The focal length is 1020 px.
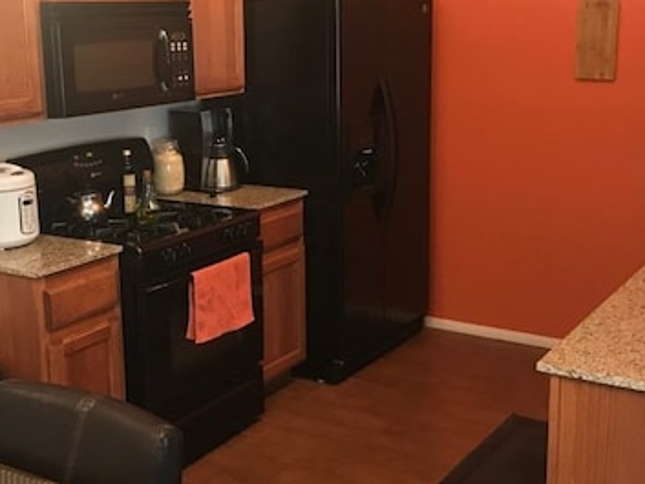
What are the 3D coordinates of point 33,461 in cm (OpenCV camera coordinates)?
(-57, 43, 196)

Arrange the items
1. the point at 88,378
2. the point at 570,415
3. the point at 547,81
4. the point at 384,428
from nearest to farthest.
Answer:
the point at 570,415
the point at 88,378
the point at 384,428
the point at 547,81

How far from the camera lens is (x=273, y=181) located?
456 cm

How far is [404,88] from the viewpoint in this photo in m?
4.81

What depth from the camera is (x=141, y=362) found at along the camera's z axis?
3.51 meters

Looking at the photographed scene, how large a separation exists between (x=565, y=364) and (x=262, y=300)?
2.12 m

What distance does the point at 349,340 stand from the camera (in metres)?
4.60

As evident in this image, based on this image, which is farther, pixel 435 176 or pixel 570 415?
pixel 435 176

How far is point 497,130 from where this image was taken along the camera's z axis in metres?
5.01

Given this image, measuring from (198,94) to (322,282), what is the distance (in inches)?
39.9

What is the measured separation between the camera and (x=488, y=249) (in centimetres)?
515

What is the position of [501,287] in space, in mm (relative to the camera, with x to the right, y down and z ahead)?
(889, 230, 5154)

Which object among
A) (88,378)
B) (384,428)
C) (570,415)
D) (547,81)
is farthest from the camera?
(547,81)

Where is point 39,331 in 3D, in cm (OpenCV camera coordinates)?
(-89, 28, 312)

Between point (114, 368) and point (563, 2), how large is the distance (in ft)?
8.80

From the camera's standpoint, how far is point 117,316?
343 centimetres

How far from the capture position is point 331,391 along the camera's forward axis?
177 inches

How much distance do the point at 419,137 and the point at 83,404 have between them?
334 cm

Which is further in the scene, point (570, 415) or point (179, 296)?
point (179, 296)

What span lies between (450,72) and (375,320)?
129cm

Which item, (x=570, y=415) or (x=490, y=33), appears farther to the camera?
(x=490, y=33)

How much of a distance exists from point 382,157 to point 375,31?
0.56 meters

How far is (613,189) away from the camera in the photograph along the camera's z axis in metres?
4.77
